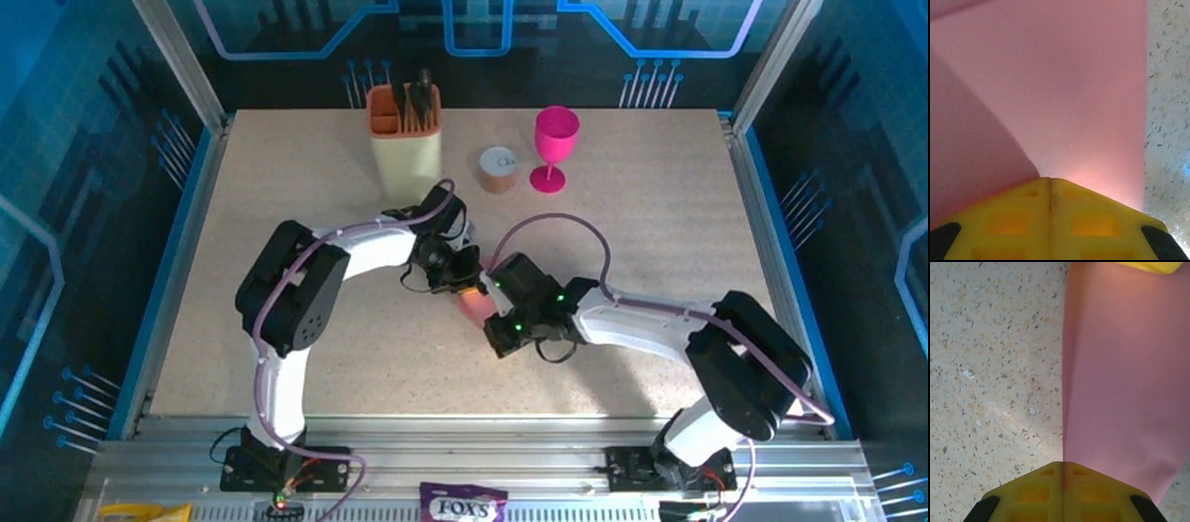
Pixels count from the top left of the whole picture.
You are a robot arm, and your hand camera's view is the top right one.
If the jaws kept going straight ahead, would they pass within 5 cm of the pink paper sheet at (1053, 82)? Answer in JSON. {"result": true}
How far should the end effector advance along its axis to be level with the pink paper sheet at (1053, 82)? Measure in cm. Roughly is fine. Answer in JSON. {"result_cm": 1}
